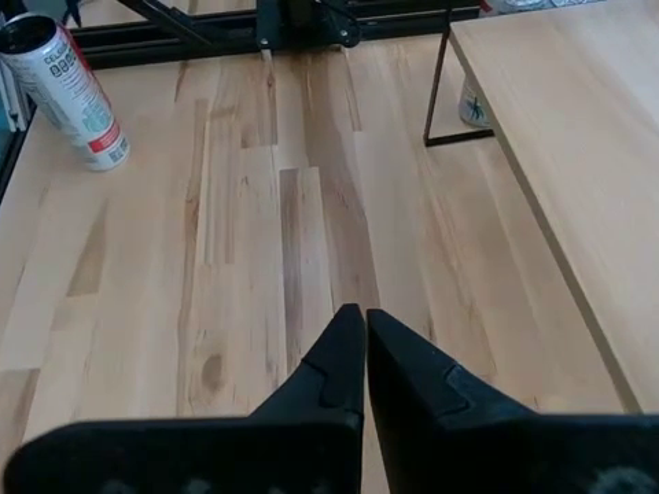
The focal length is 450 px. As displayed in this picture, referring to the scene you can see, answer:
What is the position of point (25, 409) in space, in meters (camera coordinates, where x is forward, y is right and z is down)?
(0.378, -0.260, 0.139)

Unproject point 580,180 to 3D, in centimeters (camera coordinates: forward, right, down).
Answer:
(28.9, 16.4, -4.4)

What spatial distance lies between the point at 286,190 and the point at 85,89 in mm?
223

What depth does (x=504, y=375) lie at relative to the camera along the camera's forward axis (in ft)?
1.218

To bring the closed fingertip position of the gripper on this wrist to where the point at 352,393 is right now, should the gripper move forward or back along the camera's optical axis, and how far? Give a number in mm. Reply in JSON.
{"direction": "back", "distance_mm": 45}

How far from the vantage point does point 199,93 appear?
58.3cm

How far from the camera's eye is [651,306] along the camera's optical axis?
241 millimetres

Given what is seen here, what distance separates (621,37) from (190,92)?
481 mm

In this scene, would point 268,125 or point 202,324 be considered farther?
point 268,125

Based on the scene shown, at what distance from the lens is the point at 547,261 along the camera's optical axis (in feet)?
1.397

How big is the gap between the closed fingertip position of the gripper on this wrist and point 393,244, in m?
0.340

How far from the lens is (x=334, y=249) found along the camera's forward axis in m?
0.446

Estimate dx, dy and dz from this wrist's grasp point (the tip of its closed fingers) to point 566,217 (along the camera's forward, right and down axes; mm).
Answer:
(165, 136, -37)

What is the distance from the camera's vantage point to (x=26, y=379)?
0.392 meters

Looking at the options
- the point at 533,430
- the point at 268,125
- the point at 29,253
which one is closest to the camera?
the point at 533,430

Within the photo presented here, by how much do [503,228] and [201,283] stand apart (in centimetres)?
30.5

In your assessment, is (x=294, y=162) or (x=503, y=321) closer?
(x=503, y=321)

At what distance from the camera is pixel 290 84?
0.582 m

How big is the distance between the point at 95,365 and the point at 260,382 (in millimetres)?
151

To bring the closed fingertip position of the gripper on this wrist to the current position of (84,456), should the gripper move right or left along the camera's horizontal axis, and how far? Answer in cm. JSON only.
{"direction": "left", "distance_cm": 3.0}

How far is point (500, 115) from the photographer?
0.325 meters

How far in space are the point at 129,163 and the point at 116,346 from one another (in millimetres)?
226

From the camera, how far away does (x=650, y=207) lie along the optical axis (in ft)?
0.902

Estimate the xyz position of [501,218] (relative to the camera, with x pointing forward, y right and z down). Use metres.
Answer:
(0.453, 0.176, -0.029)

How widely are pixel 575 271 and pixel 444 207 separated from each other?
218 millimetres

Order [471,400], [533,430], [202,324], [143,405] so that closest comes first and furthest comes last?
1. [533,430]
2. [471,400]
3. [143,405]
4. [202,324]

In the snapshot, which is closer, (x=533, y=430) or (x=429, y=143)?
(x=533, y=430)
